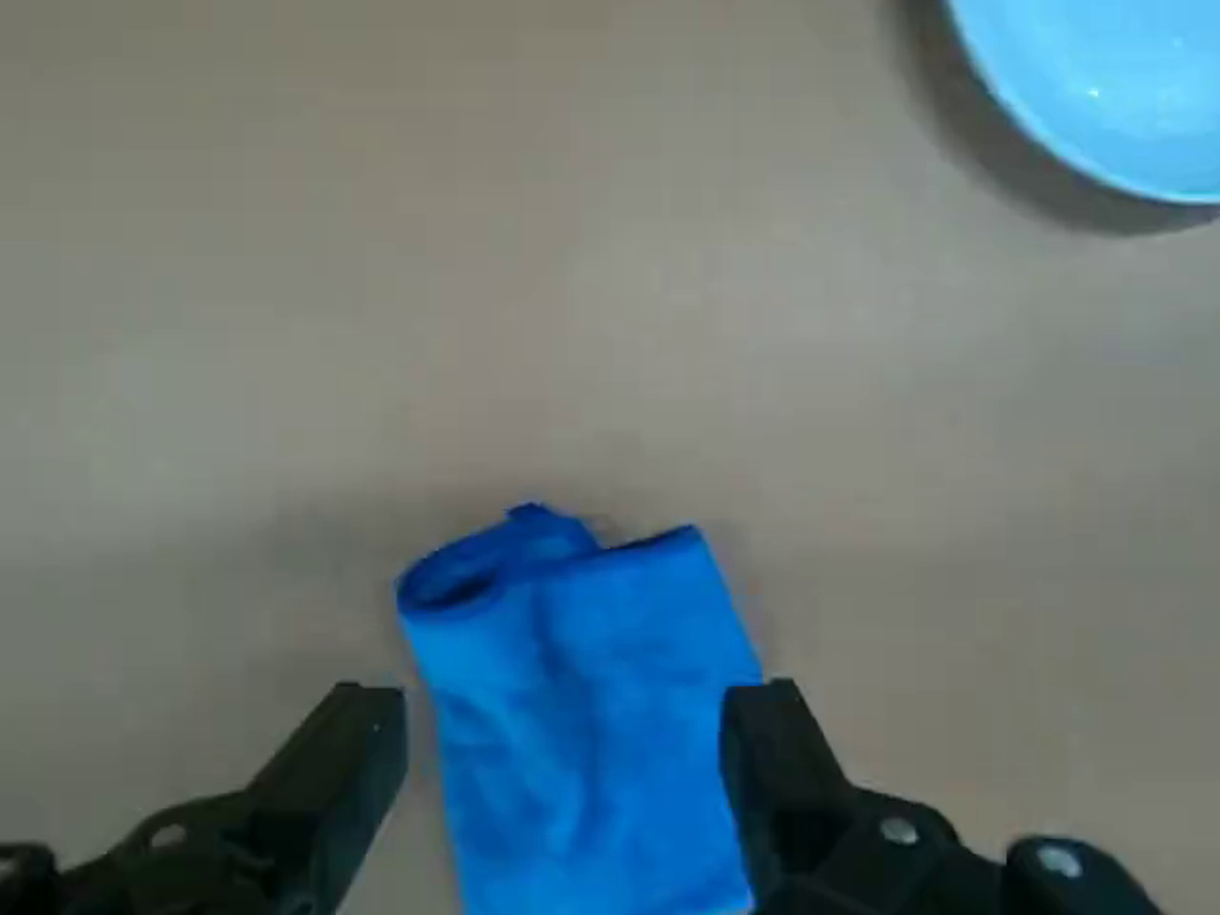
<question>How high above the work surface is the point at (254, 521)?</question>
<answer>0 centimetres</answer>
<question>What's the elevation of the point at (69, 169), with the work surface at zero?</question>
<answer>0 centimetres</answer>
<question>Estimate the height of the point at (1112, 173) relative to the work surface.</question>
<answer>2 centimetres</answer>
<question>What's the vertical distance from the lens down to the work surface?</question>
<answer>27 centimetres</answer>
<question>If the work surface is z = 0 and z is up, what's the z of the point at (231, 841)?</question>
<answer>19 centimetres</answer>
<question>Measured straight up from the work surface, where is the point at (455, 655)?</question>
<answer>3 centimetres</answer>
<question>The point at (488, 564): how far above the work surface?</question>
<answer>2 centimetres</answer>
